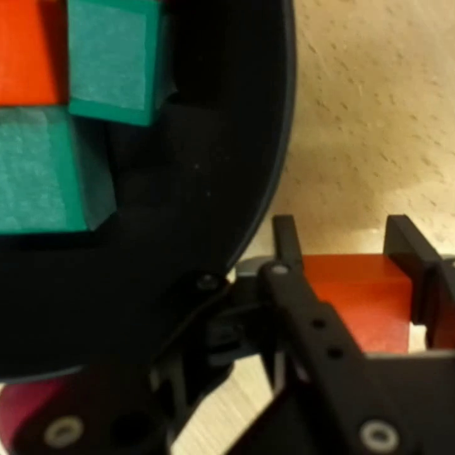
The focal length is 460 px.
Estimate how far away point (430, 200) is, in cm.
18.6
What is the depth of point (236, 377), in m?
0.21
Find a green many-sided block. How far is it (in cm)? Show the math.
Position in the image: (31, 150)
Opposite edges: (31, 108), (36, 233)
Size in pixels = √((36 − 31)² + (233 − 108)²) = 125 px
Actual size ≈ 3.9 cm
Depth = focal length × actual size / size in pixels = 460 × 3.9 / 125 = 14.4 cm
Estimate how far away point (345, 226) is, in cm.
19.1
